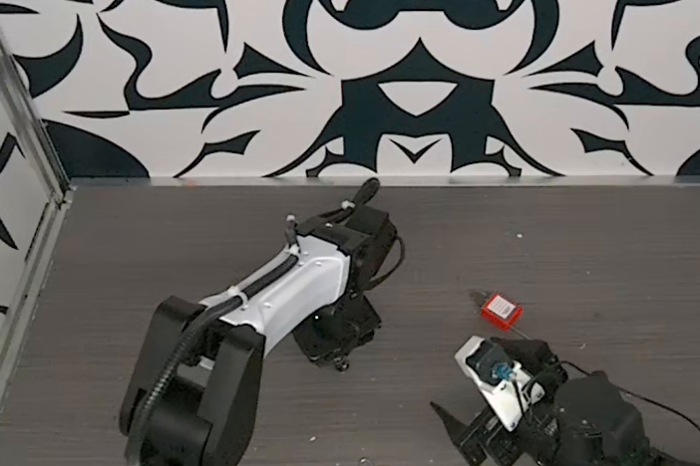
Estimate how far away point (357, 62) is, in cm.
112.1
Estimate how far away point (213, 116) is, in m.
1.18
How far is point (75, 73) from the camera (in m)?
1.12
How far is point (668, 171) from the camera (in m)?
1.30
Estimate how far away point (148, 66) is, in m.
1.12
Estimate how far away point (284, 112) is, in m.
1.18
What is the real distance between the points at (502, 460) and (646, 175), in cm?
72.7
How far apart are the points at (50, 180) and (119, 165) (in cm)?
11.2
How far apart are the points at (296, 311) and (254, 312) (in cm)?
7.4
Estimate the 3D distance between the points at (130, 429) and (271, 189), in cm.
70.3
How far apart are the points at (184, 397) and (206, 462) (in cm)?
5.3
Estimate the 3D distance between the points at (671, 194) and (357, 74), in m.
0.56
